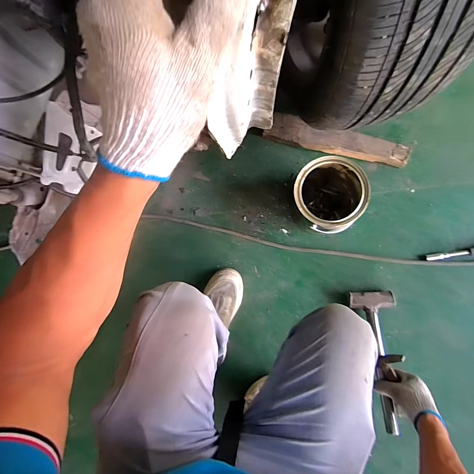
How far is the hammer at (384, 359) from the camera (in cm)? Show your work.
Edges: (355, 291), (398, 436)
Actual size across the view ≈ 35.9 cm
Size in the image = √((398 − 355)² + (436 − 291)²) = 151 px
Focal length ≈ 280 px
Depth = focal length × actual size / size in the image = 280 × 35.9 / 151 = 66.6 cm
